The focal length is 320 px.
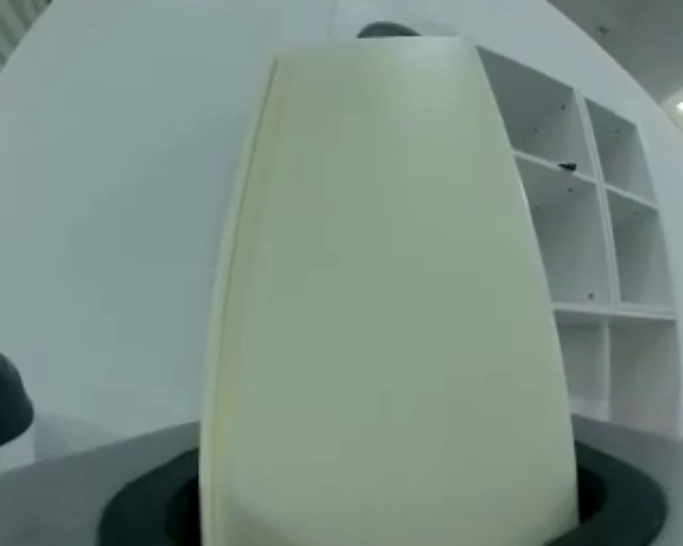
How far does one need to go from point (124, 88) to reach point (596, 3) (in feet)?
17.795

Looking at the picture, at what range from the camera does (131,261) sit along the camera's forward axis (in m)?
0.664

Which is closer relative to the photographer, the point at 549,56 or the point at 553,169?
the point at 553,169

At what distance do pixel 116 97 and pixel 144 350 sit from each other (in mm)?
667

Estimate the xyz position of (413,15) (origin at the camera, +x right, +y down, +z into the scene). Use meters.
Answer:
(0.154, -0.602, 0.609)

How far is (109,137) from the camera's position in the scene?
2.303 ft

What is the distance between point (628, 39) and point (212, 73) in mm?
5733

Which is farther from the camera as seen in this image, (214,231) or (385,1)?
(385,1)

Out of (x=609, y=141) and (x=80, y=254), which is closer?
(x=80, y=254)

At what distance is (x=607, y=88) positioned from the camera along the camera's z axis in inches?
43.74

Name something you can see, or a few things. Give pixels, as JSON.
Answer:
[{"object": "slab", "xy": [387, 344]}]

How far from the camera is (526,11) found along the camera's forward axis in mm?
1114

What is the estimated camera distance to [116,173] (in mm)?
690

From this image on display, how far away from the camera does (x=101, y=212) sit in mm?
671

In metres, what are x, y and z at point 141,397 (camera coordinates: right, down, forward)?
(-0.420, 0.263, 0.615)

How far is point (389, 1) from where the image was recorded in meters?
0.942

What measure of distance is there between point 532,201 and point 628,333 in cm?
51.8

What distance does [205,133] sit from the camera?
744 millimetres
